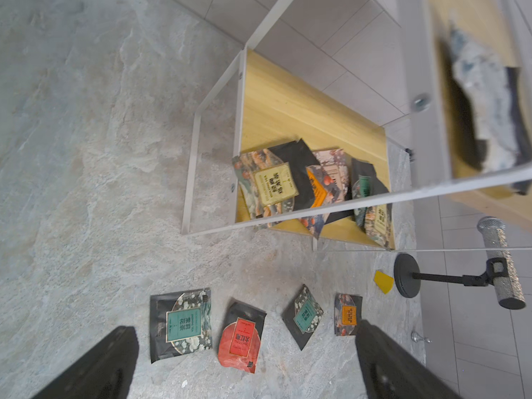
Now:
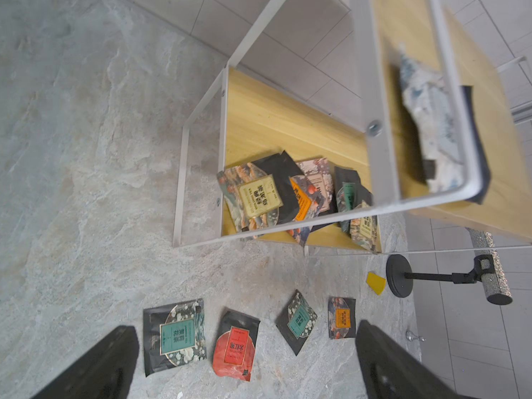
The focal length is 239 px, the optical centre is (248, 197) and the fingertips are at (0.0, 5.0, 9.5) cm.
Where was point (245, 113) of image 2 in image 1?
[262, 97]
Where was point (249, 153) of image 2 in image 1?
[265, 139]
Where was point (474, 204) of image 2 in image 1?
[517, 195]
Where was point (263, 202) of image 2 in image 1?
[278, 190]
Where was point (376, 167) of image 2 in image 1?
[423, 144]
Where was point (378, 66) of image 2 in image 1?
[428, 35]
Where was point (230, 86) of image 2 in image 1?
[248, 68]
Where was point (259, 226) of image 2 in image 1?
[274, 214]
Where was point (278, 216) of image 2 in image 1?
[294, 205]
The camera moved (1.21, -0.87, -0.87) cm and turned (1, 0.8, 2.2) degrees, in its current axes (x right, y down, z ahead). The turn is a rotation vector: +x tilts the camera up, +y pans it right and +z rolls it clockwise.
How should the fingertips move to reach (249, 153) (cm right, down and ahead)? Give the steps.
In image 1: (265, 139)
Lens distortion: small, but non-square pixels can throw off triangulation
Depth by eye: about 27.6 cm
Right of the camera: about 0.1 cm
Down from the camera: about -4.8 cm
Offset = (right, down, depth) - fingertips = (0.1, -4.8, 27.6) - (0.0, 5.0, 9.5) = (0.1, -9.8, 18.1) cm
Would the fingertips close on that exact spot? no
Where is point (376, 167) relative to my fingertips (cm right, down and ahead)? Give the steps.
In image 1: (423, 144)
Lens distortion: small
Without the rotation = (423, 144) rotated by (-1, -0.8, -2.2) degrees = (415, 142)
Parallax in x = 415 - 376 = 39 px
Pixels from centre = 415 - 248 = 167 px
Depth = (focal length * move right - pixels from centre * move ahead) / parallax = (239 * 1.21 - 167 * (-0.87)) / 39 = (289.19 - (-145.29)) / 39 = 434.48 / 39 = 11.1 cm
Right of the camera = (x - centre x) * depth / focal length = (376 - 248) * 11.1 / 239 = 5.9 cm
Down from the camera = (y - centre y) * depth / focal length = (167 - 197) * 11.1 / 239 = -1.4 cm
Offset = (right, down, depth) - fingertips = (5.9, -1.4, 11.1) - (0.0, 5.0, 9.5) = (5.9, -6.4, 1.6) cm
Would the fingertips close on that exact spot? no
